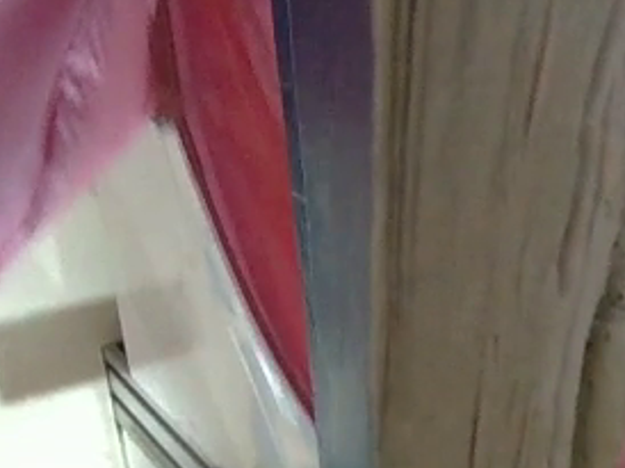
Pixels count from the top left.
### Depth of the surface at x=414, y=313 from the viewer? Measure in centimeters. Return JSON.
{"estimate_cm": 6.2}

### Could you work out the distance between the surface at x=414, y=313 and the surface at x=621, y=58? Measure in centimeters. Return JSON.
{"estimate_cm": 2.3}

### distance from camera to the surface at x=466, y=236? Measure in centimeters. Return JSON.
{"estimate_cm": 6.2}

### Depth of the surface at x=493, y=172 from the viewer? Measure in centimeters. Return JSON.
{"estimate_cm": 6.1}

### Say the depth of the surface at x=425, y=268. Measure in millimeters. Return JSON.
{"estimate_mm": 62}

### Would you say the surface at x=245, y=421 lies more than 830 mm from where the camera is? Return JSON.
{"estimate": false}

